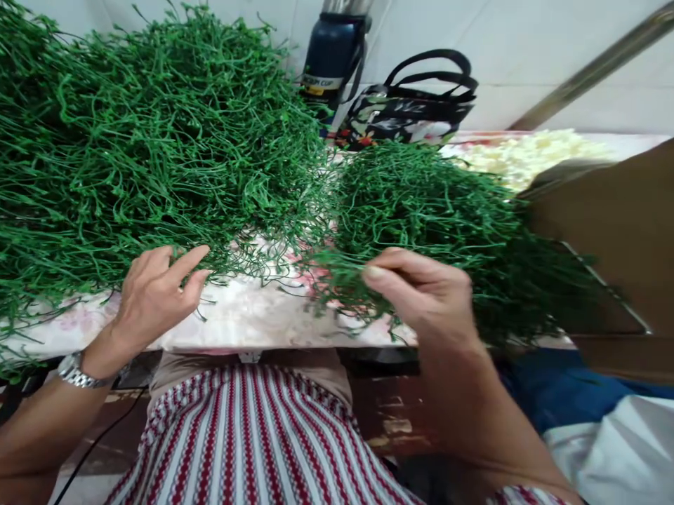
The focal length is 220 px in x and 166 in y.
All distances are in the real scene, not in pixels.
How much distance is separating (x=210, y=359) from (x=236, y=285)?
0.242 metres

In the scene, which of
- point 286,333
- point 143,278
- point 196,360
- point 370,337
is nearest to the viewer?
point 143,278

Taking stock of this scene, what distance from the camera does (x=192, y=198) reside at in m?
0.276

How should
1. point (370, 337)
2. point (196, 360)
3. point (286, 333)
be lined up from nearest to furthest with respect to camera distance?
point (286, 333) < point (370, 337) < point (196, 360)

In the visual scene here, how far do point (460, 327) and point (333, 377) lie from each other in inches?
13.62

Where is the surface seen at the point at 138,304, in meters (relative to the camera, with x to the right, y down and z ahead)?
(-0.175, 0.065, 0.153)

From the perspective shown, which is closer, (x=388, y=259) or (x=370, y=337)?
(x=388, y=259)

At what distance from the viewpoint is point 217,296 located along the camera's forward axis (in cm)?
27.7

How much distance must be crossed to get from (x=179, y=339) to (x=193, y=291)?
0.110m

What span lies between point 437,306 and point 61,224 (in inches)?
16.97

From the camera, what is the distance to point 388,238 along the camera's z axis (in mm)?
337

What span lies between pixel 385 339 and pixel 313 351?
0.640 ft

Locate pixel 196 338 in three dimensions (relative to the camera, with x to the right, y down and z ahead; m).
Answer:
(-0.170, 0.146, 0.238)

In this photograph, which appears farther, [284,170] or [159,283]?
[284,170]

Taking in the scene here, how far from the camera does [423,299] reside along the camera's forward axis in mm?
200

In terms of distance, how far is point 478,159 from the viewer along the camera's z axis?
0.631 meters

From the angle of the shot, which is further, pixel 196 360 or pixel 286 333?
pixel 196 360

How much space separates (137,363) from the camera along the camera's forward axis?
69.4 centimetres

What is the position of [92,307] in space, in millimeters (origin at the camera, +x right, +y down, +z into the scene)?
(-316, 102, 202)

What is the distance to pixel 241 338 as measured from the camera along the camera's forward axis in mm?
262

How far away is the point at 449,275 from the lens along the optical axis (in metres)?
0.214

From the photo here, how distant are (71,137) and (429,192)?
46.7 cm

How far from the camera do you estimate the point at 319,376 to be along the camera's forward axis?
1.425ft
